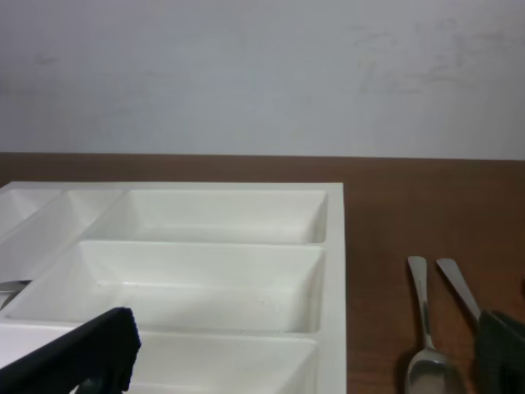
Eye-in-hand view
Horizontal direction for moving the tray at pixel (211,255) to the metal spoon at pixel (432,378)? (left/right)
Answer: right
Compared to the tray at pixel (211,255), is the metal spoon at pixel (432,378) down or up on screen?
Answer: down
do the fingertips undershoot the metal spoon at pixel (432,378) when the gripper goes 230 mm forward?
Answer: no
